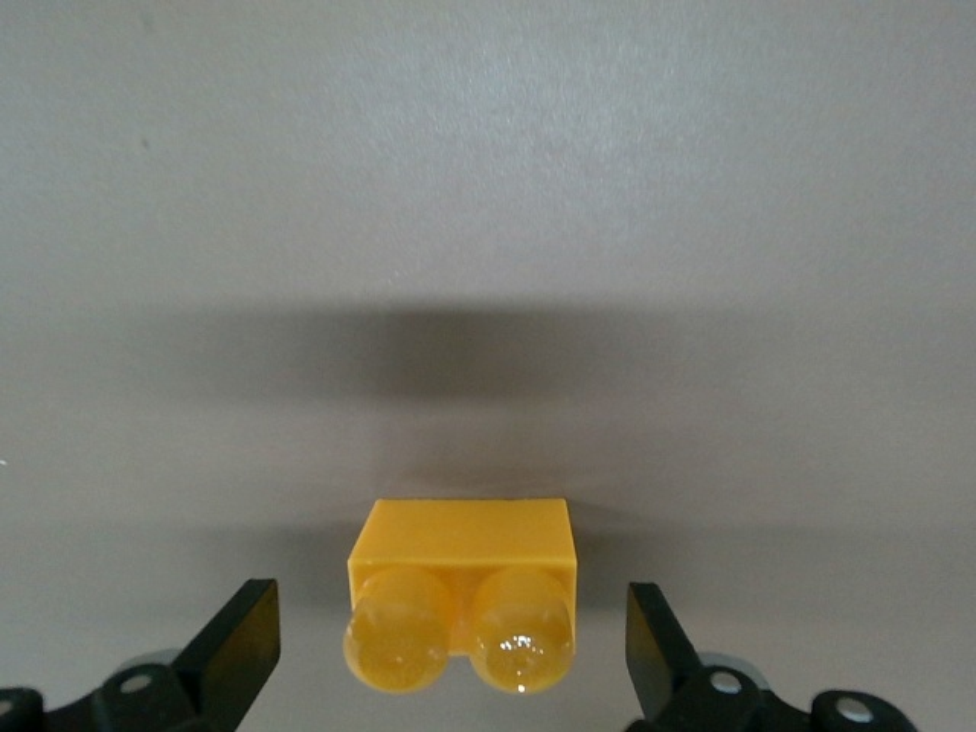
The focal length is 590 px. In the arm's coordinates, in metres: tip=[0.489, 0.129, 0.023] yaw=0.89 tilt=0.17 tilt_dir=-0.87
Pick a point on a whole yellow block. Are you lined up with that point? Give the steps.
Whole yellow block: pixel (462, 593)
Where the gripper would land: (455, 596)
Offset right in the image ~ 0.003 m
Offset up in the image ~ 0.005 m
Image right, in the arm's axes = (cos(yaw), sin(yaw)) = (cos(0.89), sin(0.89)) = (0.629, 0.777)
Image up, in the arm's axes = (-sin(yaw), cos(yaw)) = (-0.777, 0.629)
Move = offset right * image right + offset up * image up = 0.003 * (0.629, 0.777) + 0.005 * (-0.777, 0.629) = (-0.002, 0.005) m
New position = tip + move = (0.489, 0.129) + (-0.002, 0.005) = (0.487, 0.134) m
Length of the move = sqrt((-0.002)**2 + 0.005**2) = 0.005 m
Lined up (within 0.02 m)? 0.005 < 0.02, so yes
